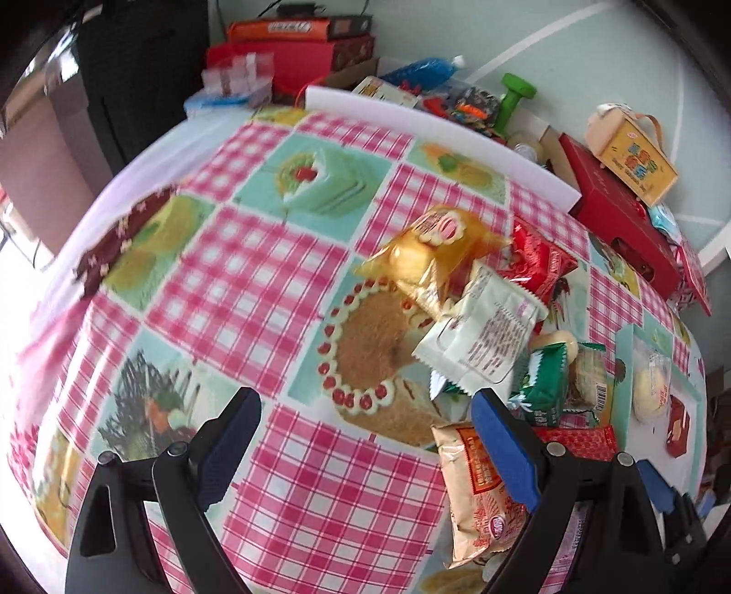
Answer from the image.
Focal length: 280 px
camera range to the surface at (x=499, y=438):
8.2 cm
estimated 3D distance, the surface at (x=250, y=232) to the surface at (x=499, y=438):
21.7 cm
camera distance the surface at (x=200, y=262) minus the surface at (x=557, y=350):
4.6 cm
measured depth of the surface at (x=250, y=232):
20.9 cm
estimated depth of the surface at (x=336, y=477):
15.1 cm
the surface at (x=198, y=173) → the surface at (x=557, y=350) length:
34.9 cm
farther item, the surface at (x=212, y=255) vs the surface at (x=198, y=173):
The surface at (x=198, y=173)
